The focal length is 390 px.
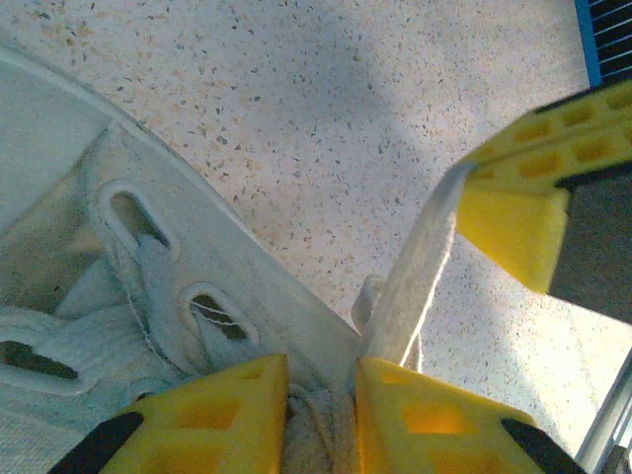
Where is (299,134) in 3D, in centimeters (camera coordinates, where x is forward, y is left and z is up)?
(18.9, 0.8, 5.0)

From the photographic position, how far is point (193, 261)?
0.10 meters

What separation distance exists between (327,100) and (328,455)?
16.9 cm

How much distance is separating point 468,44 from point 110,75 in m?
0.26

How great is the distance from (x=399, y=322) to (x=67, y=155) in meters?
0.09

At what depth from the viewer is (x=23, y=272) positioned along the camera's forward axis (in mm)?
81

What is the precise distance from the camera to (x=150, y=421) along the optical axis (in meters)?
0.06

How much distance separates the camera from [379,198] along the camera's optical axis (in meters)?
0.22

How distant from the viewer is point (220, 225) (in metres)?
0.11

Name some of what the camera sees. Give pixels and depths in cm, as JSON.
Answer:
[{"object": "eyelets", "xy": [128, 212], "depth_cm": 9.1}]

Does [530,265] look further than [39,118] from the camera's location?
Yes

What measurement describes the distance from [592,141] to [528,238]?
3.0cm

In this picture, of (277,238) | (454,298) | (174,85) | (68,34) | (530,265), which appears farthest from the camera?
(454,298)

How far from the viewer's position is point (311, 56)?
0.20 metres

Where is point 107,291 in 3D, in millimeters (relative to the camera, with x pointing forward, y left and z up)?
(87, 47, -13)

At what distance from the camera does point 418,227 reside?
0.11m

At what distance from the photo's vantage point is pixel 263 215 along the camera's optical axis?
0.570 feet

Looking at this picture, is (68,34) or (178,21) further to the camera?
(178,21)
